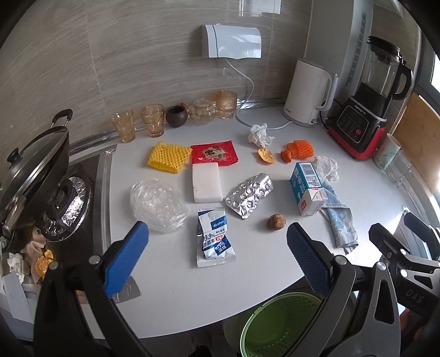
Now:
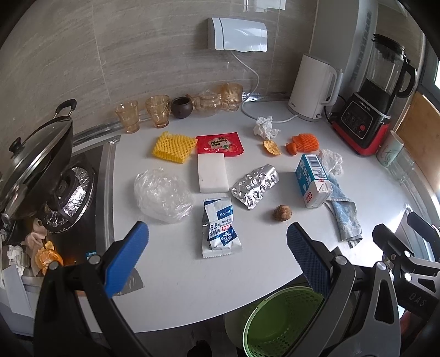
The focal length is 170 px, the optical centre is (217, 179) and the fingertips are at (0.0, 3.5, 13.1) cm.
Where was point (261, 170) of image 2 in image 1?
[255, 179]
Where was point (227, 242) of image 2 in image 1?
[221, 252]
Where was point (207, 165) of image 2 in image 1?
[201, 175]
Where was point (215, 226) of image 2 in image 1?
[209, 236]
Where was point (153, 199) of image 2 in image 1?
[148, 210]
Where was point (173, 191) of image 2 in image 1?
[167, 202]
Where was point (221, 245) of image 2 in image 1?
[215, 255]
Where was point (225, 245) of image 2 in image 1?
[219, 254]
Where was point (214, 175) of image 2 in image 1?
[208, 185]
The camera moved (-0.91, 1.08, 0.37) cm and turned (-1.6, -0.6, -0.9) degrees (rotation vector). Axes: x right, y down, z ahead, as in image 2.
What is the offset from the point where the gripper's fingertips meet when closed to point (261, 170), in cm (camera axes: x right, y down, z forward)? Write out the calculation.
Match in image 1: (255, 179)
Lens distortion: small
Corrected for the turn = (255, 179) rotated by (1.6, 0.6, 0.9) degrees = (257, 175)
Disparity in y = 175 - 170 = 5 px, too small to triangulate
Depth by eye ~ 36.9 cm
Right of the camera ~ 9.8 cm
Down from the camera ~ -2.0 cm
Offset = (right, down, depth) - fingertips = (9.8, -2.0, 36.9) - (0.0, 3.5, 13.1) = (9.8, -5.5, 23.8) cm
Is that point where the fingertips would close? no
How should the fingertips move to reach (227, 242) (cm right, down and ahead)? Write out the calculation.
Match in image 1: (221, 252)
Lens distortion: small
Corrected for the turn = (221, 252) rotated by (1.6, 0.6, 0.9) degrees = (222, 247)
Disparity in x = 222 - 227 = -5 px, too small to triangulate
Depth by eye ~ 27.1 cm
Right of the camera ~ 1.7 cm
Down from the camera ~ 10.6 cm
Offset = (right, down, depth) - fingertips = (1.7, 10.6, 27.1) - (0.0, 3.5, 13.1) = (1.7, 7.1, 14.0) cm
Is that point where the fingertips would close? no
